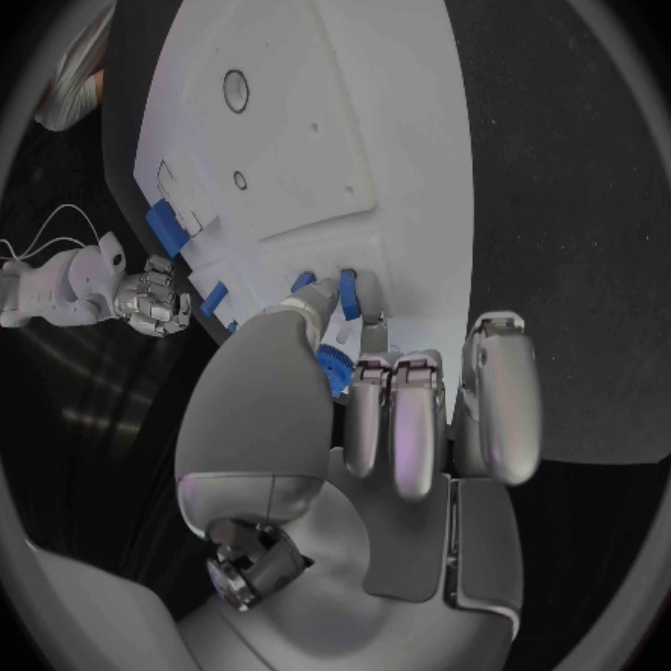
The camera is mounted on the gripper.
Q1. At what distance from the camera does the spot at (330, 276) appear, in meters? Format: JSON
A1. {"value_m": 0.146}

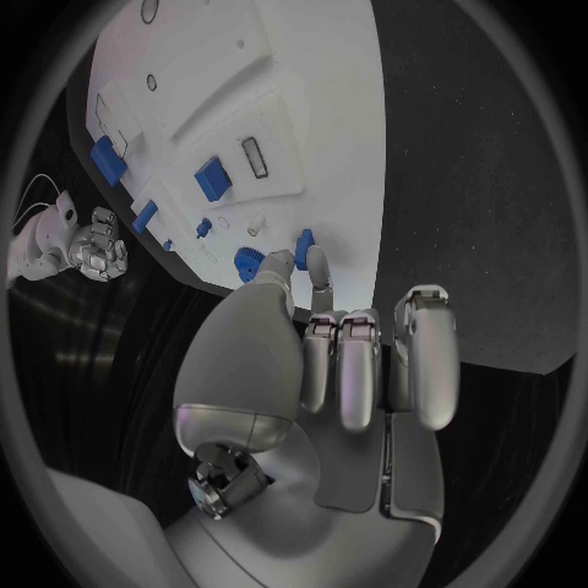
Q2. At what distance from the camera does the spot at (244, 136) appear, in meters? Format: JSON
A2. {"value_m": 0.082}

